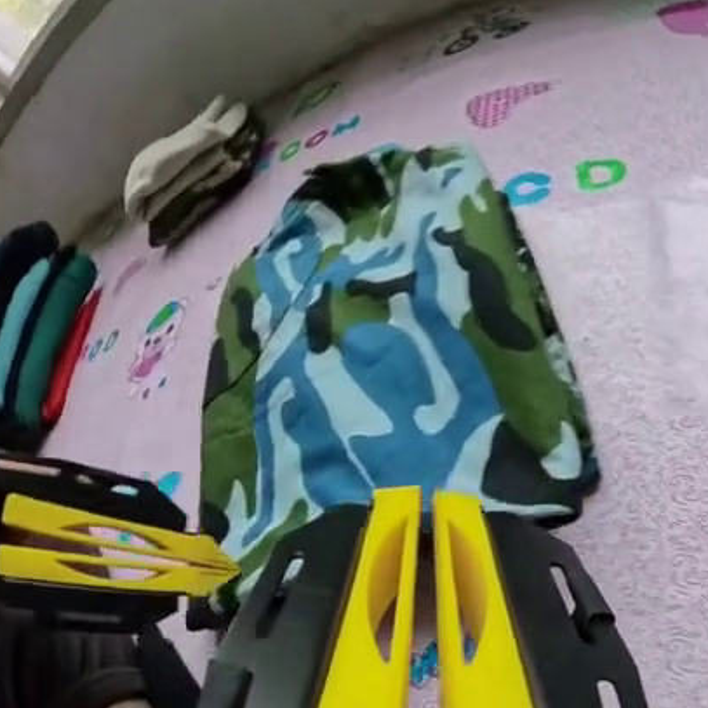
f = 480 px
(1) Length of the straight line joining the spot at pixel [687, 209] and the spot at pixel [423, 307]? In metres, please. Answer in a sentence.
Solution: The distance of the spot at pixel [687, 209] from the spot at pixel [423, 307] is about 0.203 m.
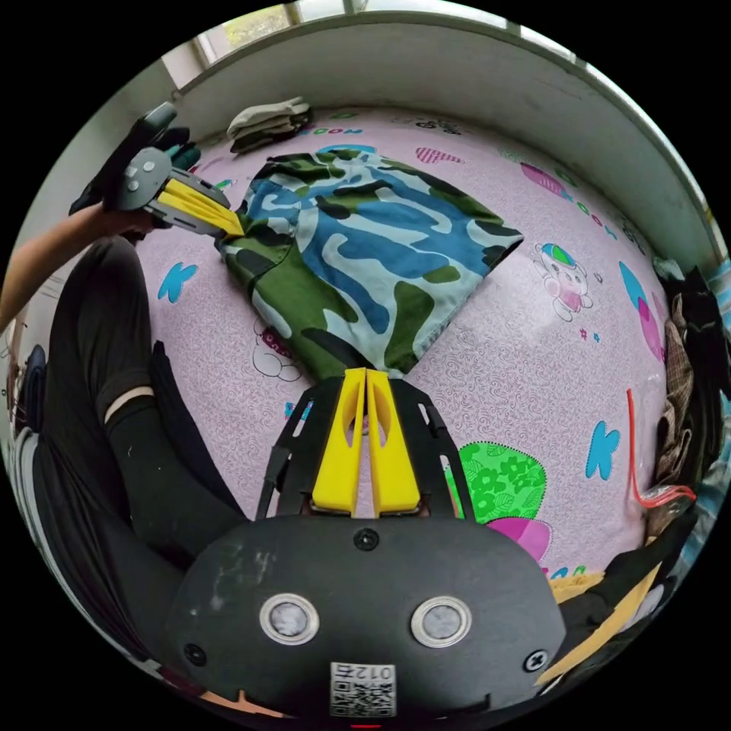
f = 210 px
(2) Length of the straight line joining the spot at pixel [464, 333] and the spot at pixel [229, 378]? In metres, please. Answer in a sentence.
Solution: The distance of the spot at pixel [464, 333] from the spot at pixel [229, 378] is about 0.274 m.
